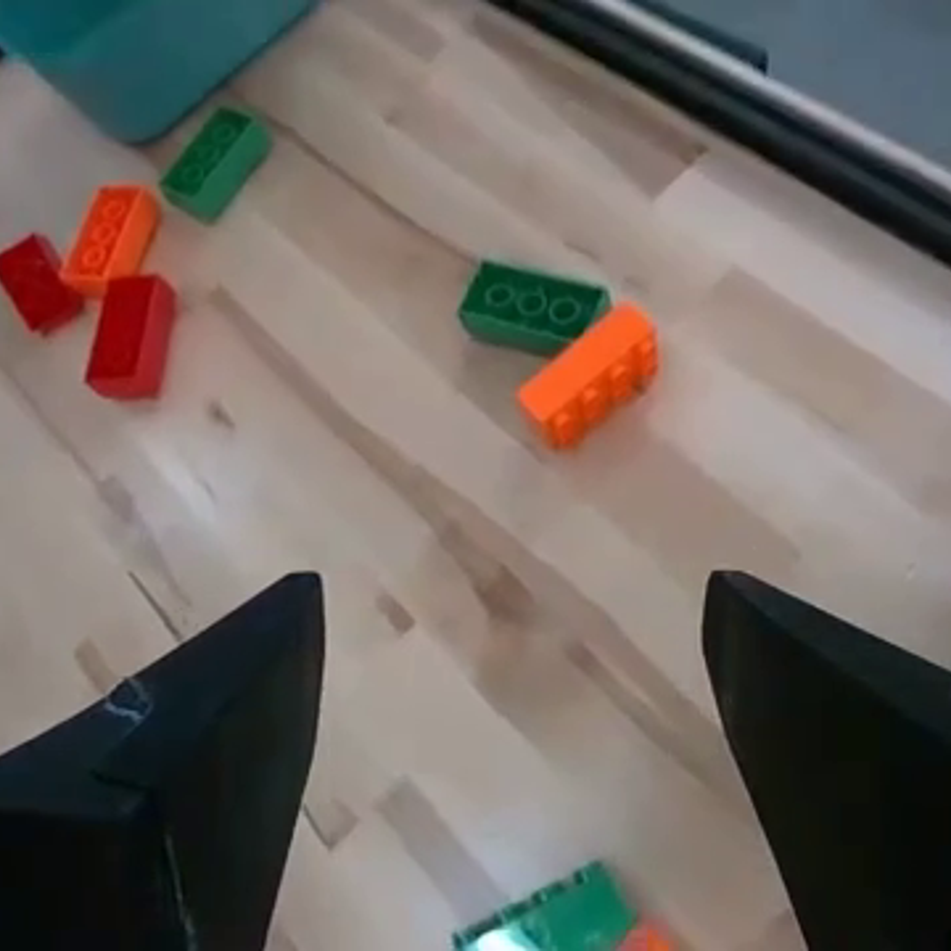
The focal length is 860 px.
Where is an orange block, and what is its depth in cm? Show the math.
Position in the image: (600, 371)
Edge pixels: (537, 426), (653, 327)
Span in pixels = √((653 − 537)² + (426 − 327)²) = 153 px
Actual span ≈ 6.5 cm
Depth = focal length × actual span / span in pixels = 860 × 6.5 / 153 = 36.5 cm
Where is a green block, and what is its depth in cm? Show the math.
Position in the image: (212, 170)
Edge pixels: (184, 206), (254, 117)
Span in pixels = √((254 − 184)² + (206 − 117)²) = 113 px
Actual span ≈ 6.6 cm
Depth = focal length × actual span / span in pixels = 860 × 6.6 / 113 = 50.2 cm
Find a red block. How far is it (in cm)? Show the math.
Position in the image: (136, 320)
Edge pixels: (120, 397), (144, 275)
Span in pixels = √((144 − 120)² + (397 − 275)²) = 124 px
Actual span ≈ 6.8 cm
Depth = focal length × actual span / span in pixels = 860 × 6.8 / 124 = 47.2 cm
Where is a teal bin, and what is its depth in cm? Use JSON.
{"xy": [136, 56], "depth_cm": 47.2}
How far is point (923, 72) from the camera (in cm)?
139.3
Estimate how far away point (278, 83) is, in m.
0.524
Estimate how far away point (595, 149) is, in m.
0.444
